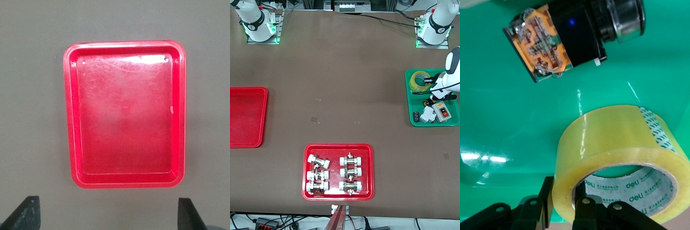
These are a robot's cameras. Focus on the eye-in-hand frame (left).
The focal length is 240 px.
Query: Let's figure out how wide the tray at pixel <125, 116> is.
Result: 26.8 centimetres
